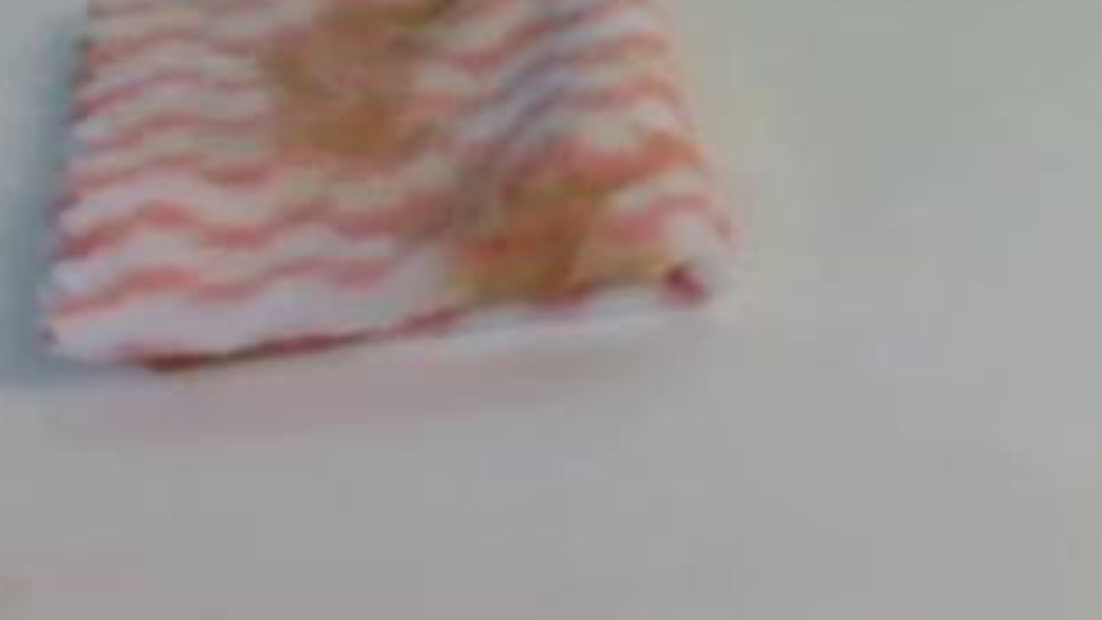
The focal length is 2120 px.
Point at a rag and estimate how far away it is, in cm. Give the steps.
Position in the image: (386, 141)
Edges: (56, 184), (688, 102)
Apparent span = sqrt((688 - 56)^2 + (184 - 102)^2) = 637 px
Physical span ≈ 10.6 cm
Depth = focal length * physical span / apparent span = 2120 * 10.6 / 637 = 35.3 cm
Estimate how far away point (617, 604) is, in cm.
30.1
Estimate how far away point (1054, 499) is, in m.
0.32
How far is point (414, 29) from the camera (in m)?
0.40
